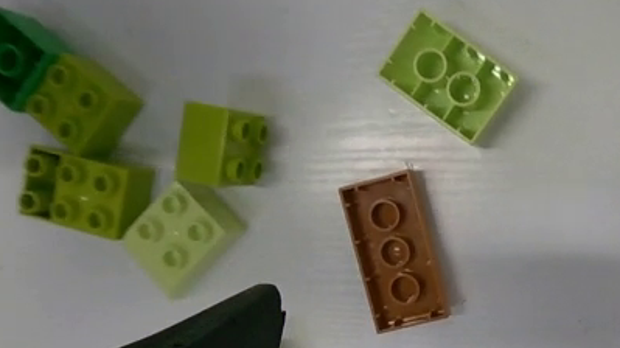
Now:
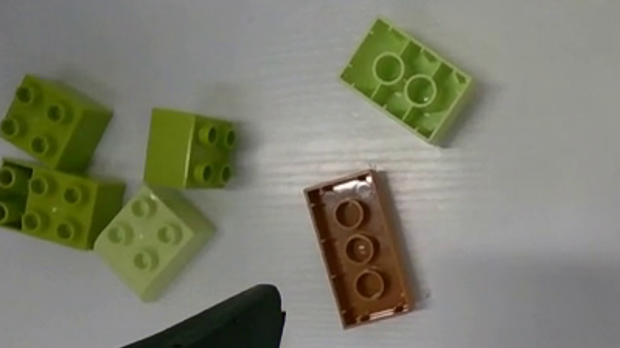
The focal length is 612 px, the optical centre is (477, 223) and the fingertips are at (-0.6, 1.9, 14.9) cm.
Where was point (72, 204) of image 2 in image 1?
[102, 192]
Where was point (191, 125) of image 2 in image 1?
[225, 120]
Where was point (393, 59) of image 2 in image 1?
[436, 56]
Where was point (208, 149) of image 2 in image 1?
[242, 145]
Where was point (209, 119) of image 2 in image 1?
[243, 114]
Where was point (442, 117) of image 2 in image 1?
[484, 116]
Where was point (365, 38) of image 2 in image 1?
[407, 32]
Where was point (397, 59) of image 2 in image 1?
[439, 56]
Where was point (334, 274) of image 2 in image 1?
[368, 276]
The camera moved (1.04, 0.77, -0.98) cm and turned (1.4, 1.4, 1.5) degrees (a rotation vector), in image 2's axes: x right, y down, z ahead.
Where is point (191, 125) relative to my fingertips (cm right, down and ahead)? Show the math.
Match in image 1: (225, 120)
Lens distortion: small
Corrected for the turn = (225, 120) rotated by (-1.4, -1.4, -1.5) degrees = (206, 141)
Disparity in y = 141 − 125 = 16 px
Pixels from centre = 141 − 223 = -82 px
Depth = (focal length × move down − pixels from centre × move ahead) ÷ disparity = (612 × 0.77 − (-82) × (-0.98)) ÷ 16 = (471.24 − 80.36) ÷ 16 = 390.88 ÷ 16 = 24.4 cm
Right of the camera = (x − centre x) × depth ÷ focal length = (191 − 477) × 24.4 ÷ 612 = -11.4 cm
Down from the camera = (y − centre y) × depth ÷ focal length = (125 − 223) × 24.4 ÷ 612 = -3.9 cm
Offset = (right, down, depth) − fingertips = (-11.4, -3.9, 24.4) − (-0.6, 1.9, 14.9) = (-10.8, -5.8, 9.5) cm
Between the fingers? no
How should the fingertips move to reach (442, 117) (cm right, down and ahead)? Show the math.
Match in image 1: (484, 116)
Lens distortion: small
Corrected for the turn = (484, 116) rotated by (-1.4, -1.4, -1.5) degrees = (466, 131)
Disparity in x = 466 − 442 = 24 px
Pixels from centre = 466 − 477 = -11 px
Depth = (focal length × move right − pixels from centre × move ahead) ÷ disparity = (612 × 1.04 − (-11) × (-0.98)) ÷ 24 = (636.48 − 10.78) ÷ 24 = 625.7 ÷ 24 = 26.1 cm
Right of the camera = (x − centre x) × depth ÷ focal length = (442 − 477) × 26.1 ÷ 612 = -1.5 cm
Down from the camera = (y − centre y) × depth ÷ focal length = (117 − 223) × 26.1 ÷ 612 = -4.5 cm
Offset = (right, down, depth) − fingertips = (-1.5, -4.5, 26.1) − (-0.6, 1.9, 14.9) = (-0.9, -6.4, 11.2) cm
Between the fingers? no
